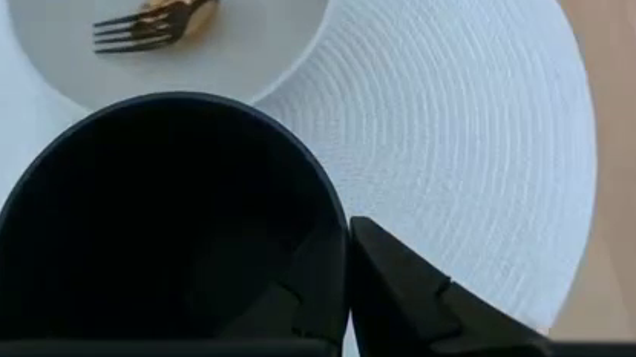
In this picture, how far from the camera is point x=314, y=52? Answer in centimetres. 26.7 centimetres
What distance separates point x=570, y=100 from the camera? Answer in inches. 10.2 inches
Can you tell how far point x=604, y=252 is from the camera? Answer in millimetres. 251 millimetres
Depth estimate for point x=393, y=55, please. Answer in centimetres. 26.6 centimetres
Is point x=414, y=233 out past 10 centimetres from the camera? yes
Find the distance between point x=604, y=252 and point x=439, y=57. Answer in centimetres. 12.7 centimetres
